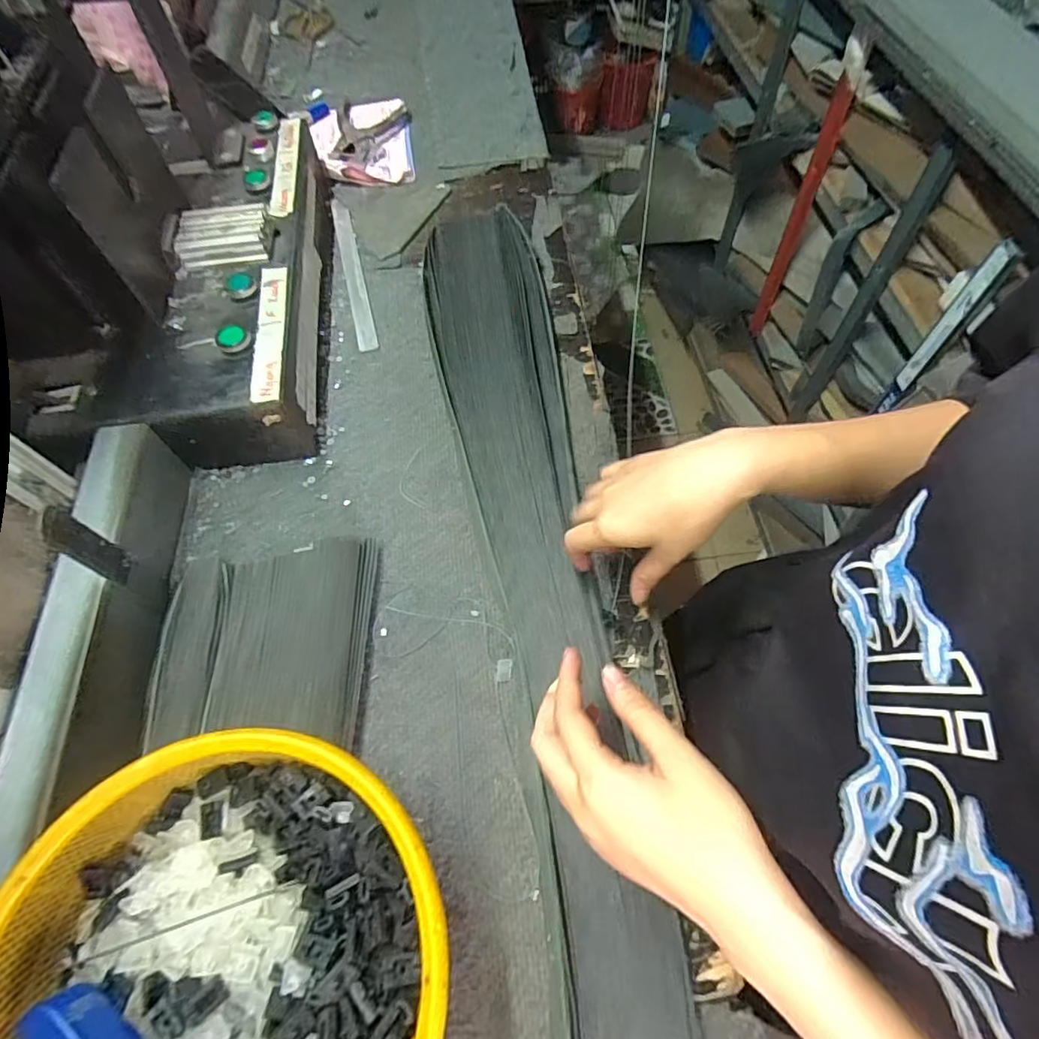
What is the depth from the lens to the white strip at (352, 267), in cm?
65.2
